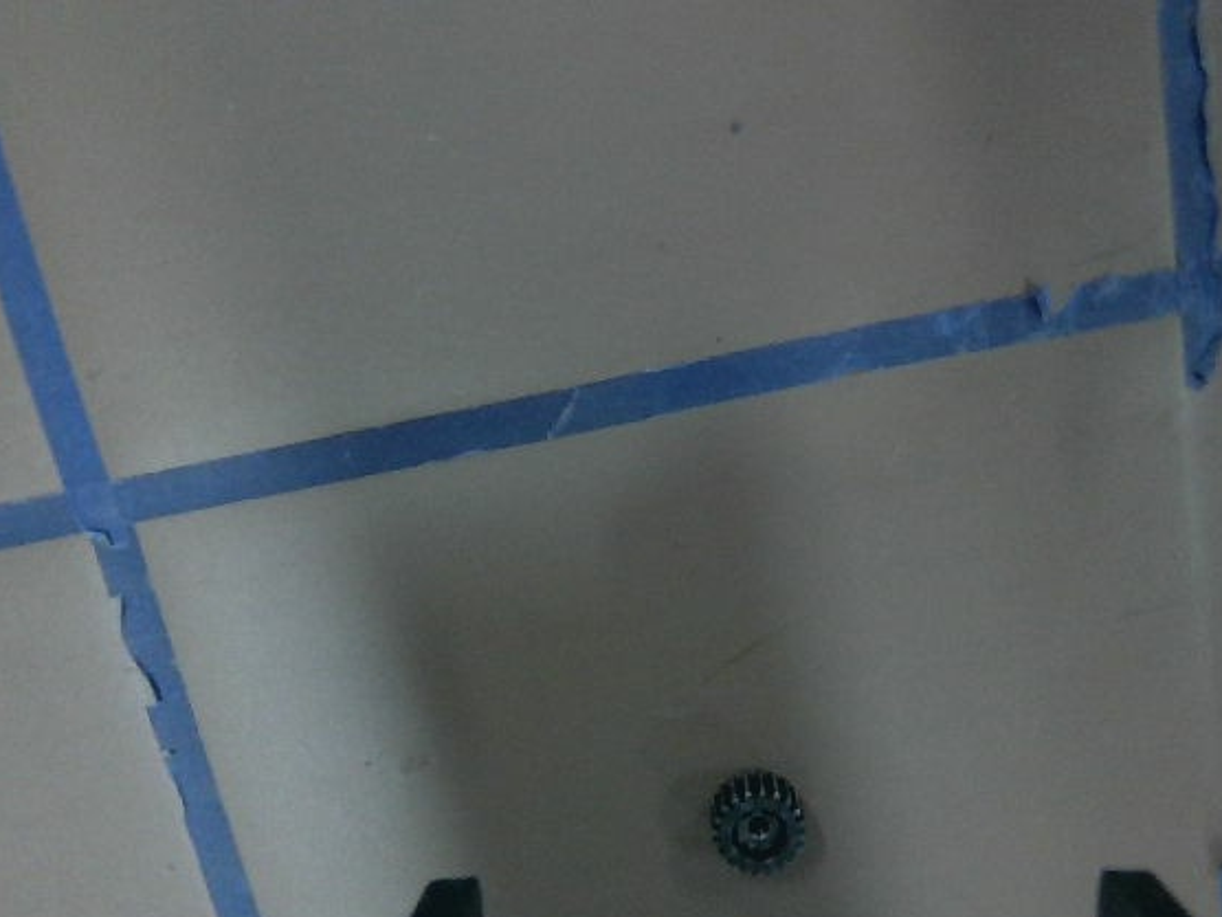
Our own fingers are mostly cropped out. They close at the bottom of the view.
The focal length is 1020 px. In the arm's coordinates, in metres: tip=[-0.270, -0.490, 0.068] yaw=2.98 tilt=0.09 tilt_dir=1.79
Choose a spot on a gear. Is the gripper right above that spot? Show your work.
Gear: at (759, 821)
Going straight down, the gripper lands at: (748, 711)
Offset right in the picture: about 0.002 m
Offset up in the picture: about -0.026 m
Picture right, in the arm's axes = (cos(yaw), sin(yaw)) = (cos(2.98), sin(2.98)) = (-0.987, 0.161)
Picture up, in the arm's axes = (-sin(yaw), cos(yaw)) = (-0.161, -0.987)
Move = offset right * picture right + offset up * picture up = 0.002 * (-0.987, 0.161) + (-0.026) * (-0.161, -0.987) = (0.002, 0.026) m
Target = tip + move = (-0.270, -0.490) + (0.002, 0.026) = (-0.268, -0.464) m
Length of the move = sqrt(0.002^2 + 0.026^2) = 0.026 m
Lined up (within 0.02 m)? 0.026 >= 0.02, so no
